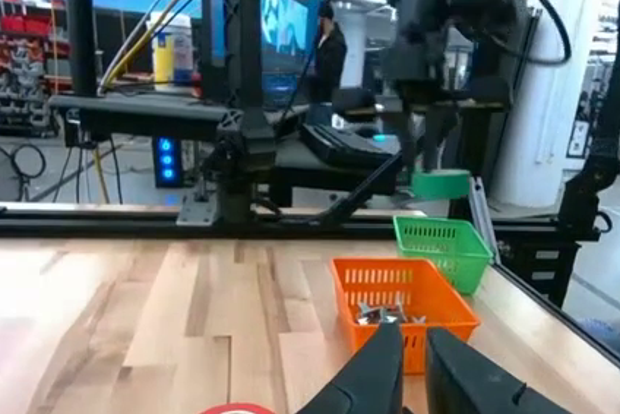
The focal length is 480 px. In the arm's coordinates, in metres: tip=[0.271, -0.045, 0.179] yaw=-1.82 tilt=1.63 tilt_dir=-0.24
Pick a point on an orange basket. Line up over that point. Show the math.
Orange basket: pixel (375, 281)
Where the gripper would land: below the image
Offset right in the image ~ 0.000 m
Offset up in the image ~ 0.394 m
Image right, in the arm's axes = (cos(yaw), sin(yaw)) = (cos(-1.82), sin(-1.82)) = (-0.247, -0.969)
Image up, in the arm's axes = (-sin(yaw), cos(yaw)) = (0.969, -0.247)
Move = offset right * image right + offset up * image up = 0.000 * (-0.247, -0.969) + 0.394 * (0.969, -0.247) = (0.382, -0.097) m
Goal = tip + move = (0.271, -0.045) + (0.382, -0.097) = (0.653, -0.142) m
Distance to move = sqrt(0.382**2 + (-0.097)**2) = 0.394 m
Lined up to begin with (within 0.02 m)? 0.394 >= 0.02, so no
